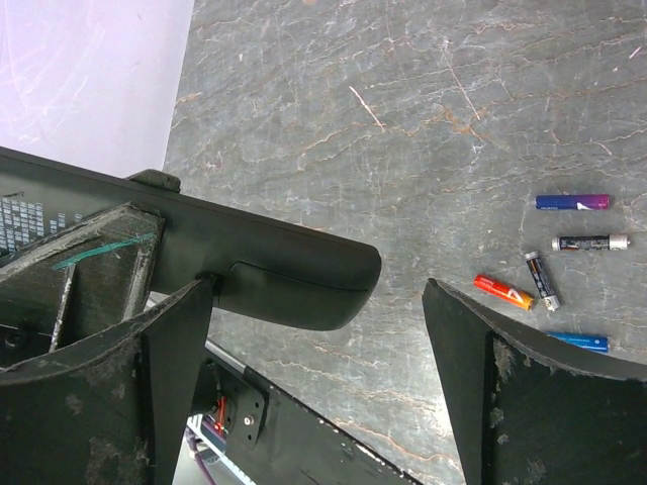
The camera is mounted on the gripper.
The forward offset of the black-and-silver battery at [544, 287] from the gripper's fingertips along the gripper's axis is 6.7 centimetres.
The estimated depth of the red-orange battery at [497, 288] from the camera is 29.3 centimetres.
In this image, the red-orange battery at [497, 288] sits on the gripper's right.
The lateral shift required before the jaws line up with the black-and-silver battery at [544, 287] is 15.9 centimetres to the right.
